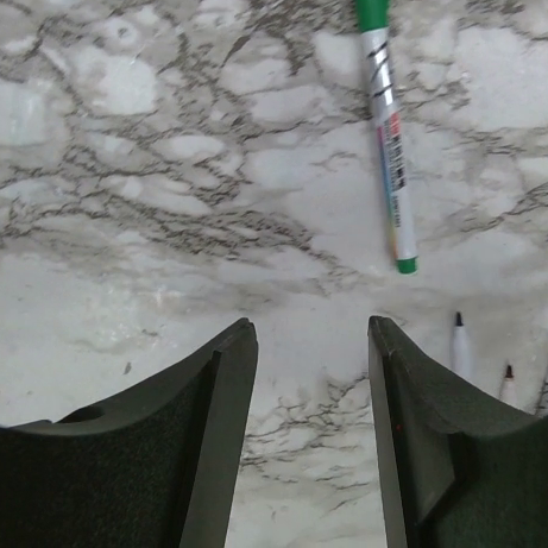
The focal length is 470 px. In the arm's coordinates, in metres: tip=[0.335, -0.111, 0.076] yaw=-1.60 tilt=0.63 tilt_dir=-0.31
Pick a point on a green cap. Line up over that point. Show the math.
Green cap: pixel (367, 4)
Where the gripper would land: (288, 275)
Error right in the picture ~ 0.031 m
Error up in the picture ~ 0.107 m
Picture right, in the arm's axes = (cos(yaw), sin(yaw)) = (cos(-1.60), sin(-1.60)) = (-0.029, -1.000)
Picture up, in the arm's axes = (-sin(yaw), cos(yaw)) = (1.000, -0.029)
Move = error right * picture right + error up * picture up = 0.031 * (-0.029, -1.000) + 0.107 * (1.000, -0.029) = (0.106, -0.034) m
Target = tip + move = (0.335, -0.111) + (0.106, -0.034) = (0.441, -0.145) m
Distance to move = sqrt(0.106**2 + (-0.034)**2) = 0.111 m
Lined up already (within 0.02 m)? 0.111 >= 0.02, so no
